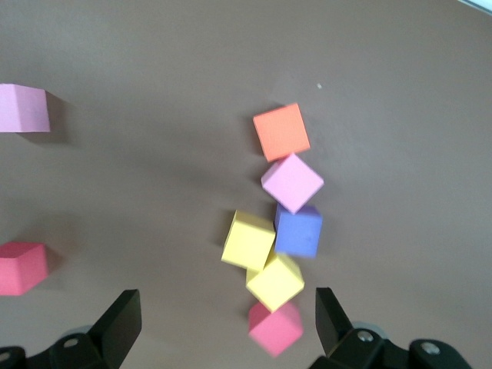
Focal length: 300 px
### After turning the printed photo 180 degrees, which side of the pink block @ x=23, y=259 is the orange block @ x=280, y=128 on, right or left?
left

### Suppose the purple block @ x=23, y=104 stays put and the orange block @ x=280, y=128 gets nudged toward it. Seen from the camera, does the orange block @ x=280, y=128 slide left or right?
left

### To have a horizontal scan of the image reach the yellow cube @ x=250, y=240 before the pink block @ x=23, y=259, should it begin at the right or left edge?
right

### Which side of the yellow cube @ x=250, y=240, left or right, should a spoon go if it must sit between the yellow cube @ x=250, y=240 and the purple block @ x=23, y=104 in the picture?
left

